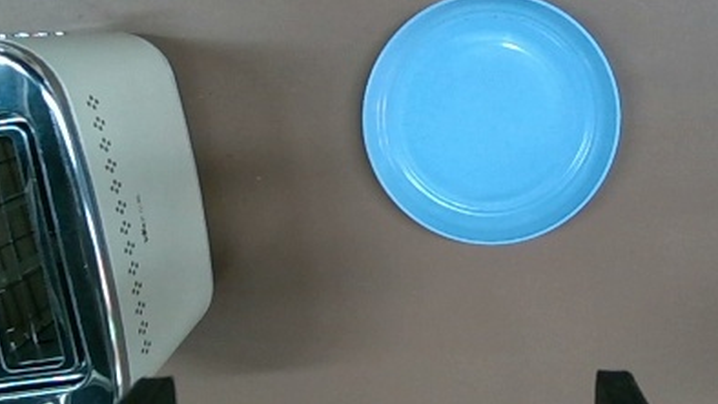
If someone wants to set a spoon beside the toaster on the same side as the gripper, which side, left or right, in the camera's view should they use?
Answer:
right
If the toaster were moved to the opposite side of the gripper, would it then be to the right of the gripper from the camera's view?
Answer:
yes
